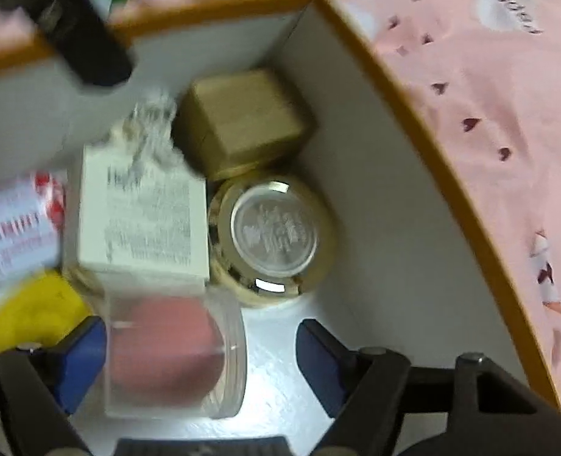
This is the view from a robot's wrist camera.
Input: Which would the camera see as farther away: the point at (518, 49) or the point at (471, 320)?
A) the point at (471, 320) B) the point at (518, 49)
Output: B
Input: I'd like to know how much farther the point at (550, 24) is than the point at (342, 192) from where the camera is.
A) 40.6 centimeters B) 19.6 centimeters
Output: B
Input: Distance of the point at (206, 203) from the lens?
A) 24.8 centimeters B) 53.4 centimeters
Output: A
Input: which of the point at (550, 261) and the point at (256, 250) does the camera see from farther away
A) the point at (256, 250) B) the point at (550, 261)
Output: B
